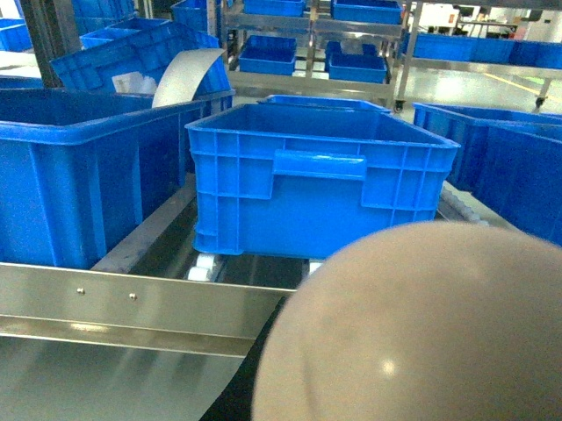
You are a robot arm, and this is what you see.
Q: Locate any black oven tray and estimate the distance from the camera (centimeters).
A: Can't see any black oven tray
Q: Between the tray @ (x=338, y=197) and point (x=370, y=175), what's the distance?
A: 4.6 cm
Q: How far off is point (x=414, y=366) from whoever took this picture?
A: 6.5 cm
